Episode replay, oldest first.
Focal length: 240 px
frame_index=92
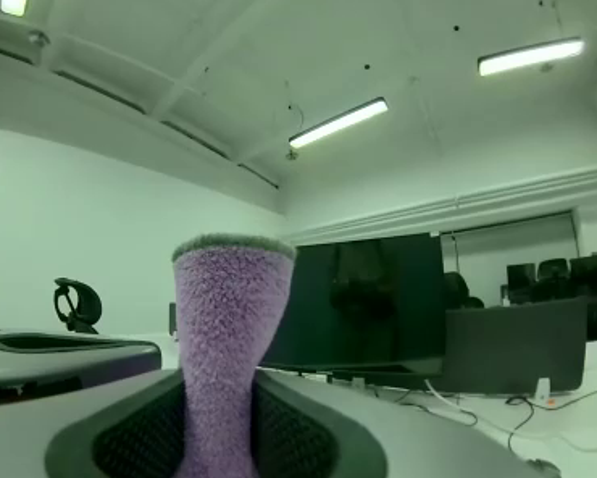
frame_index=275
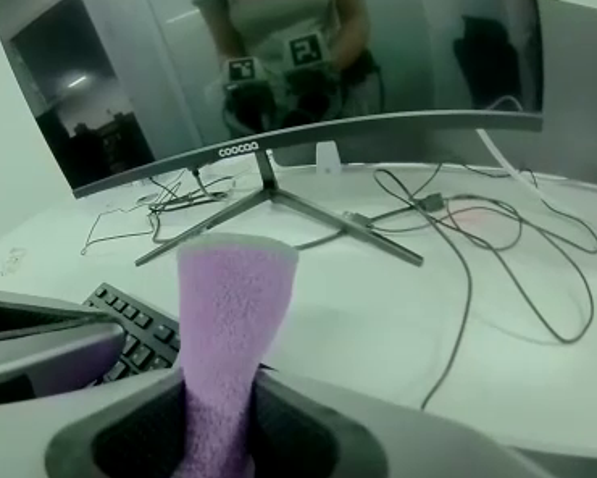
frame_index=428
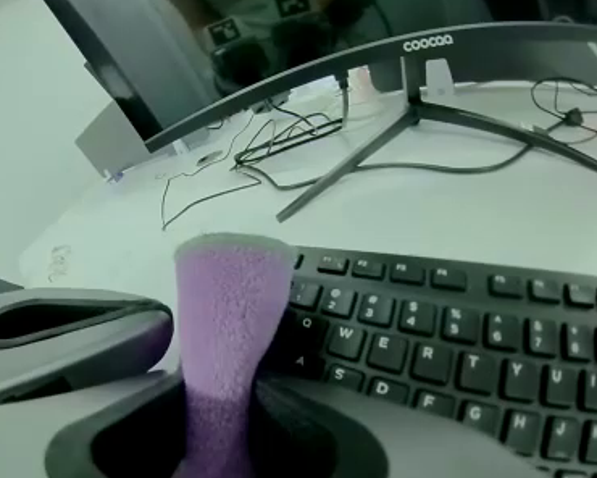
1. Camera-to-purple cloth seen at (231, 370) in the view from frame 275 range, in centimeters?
Approx. 8 centimeters
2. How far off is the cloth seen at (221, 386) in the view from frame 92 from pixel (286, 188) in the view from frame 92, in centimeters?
Approx. 481 centimeters
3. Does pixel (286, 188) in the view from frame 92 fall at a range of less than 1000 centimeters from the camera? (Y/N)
Y
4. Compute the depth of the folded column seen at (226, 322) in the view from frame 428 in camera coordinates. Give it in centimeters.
Approx. 9 centimeters
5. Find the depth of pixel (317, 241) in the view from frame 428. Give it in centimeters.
Approx. 21 centimeters
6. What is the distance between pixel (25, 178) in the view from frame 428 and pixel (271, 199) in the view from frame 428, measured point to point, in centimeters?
Approx. 183 centimeters
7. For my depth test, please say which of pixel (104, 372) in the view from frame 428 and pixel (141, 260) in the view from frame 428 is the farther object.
Pixel (141, 260) in the view from frame 428
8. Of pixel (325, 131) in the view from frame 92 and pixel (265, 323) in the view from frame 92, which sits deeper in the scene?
Pixel (325, 131) in the view from frame 92
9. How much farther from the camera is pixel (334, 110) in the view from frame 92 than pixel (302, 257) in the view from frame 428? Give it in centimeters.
311 centimeters
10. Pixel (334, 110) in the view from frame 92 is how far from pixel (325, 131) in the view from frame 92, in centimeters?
Approx. 69 centimeters
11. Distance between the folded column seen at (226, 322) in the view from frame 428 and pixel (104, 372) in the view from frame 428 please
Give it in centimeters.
Approx. 5 centimeters
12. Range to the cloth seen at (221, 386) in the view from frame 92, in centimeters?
Approx. 8 centimeters
